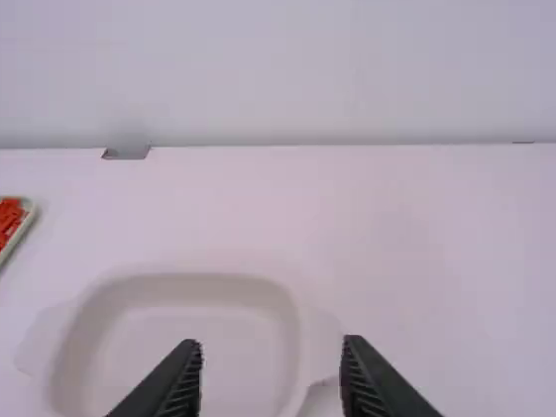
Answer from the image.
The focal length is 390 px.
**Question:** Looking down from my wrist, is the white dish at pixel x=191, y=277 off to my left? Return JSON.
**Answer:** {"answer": true}

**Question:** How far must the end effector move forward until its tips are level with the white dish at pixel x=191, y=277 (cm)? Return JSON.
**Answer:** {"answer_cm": 21}

